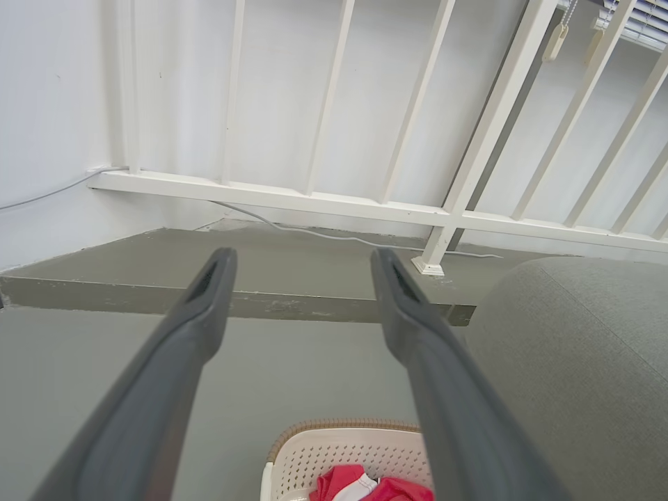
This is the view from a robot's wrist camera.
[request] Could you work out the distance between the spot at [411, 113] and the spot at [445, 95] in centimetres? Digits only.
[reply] 32.7
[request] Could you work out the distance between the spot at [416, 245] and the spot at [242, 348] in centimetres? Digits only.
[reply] 65.0
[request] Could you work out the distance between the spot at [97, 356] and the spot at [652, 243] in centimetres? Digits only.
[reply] 152.0
